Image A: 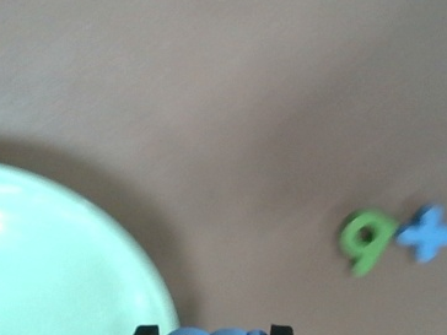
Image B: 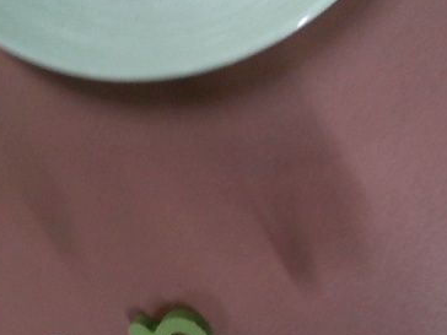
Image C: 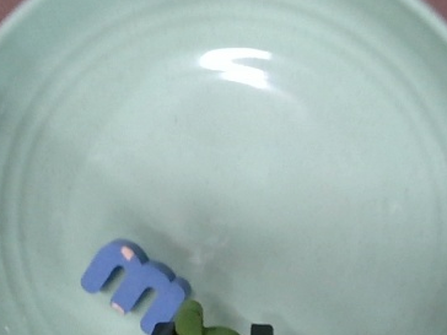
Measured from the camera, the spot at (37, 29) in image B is 17.0 cm away.
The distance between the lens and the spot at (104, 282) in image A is 24.6 cm.
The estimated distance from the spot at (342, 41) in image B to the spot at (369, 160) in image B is 4.4 cm.
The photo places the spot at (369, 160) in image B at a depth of 17.4 cm.
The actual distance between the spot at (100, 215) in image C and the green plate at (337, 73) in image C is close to 10.1 cm.
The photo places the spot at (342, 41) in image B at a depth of 17.0 cm.
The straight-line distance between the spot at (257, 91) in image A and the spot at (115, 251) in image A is 10.3 cm.
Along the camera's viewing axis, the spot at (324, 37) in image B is 17.1 cm out.
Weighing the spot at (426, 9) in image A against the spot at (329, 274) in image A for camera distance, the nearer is the spot at (426, 9) in image A.
